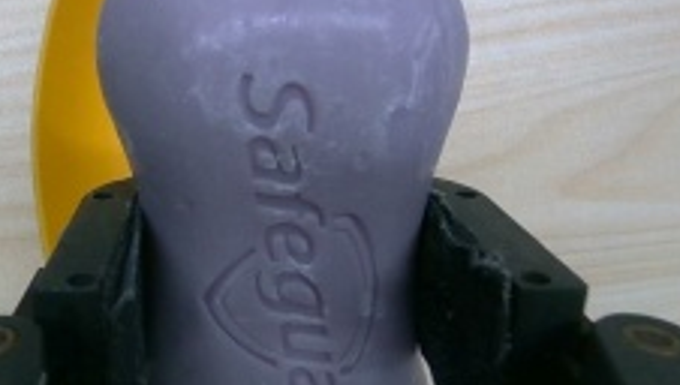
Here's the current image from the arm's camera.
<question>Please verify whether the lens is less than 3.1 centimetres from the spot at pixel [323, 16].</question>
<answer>No.</answer>
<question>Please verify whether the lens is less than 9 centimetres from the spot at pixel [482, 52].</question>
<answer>No.</answer>
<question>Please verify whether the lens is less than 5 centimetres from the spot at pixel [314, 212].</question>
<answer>No.</answer>
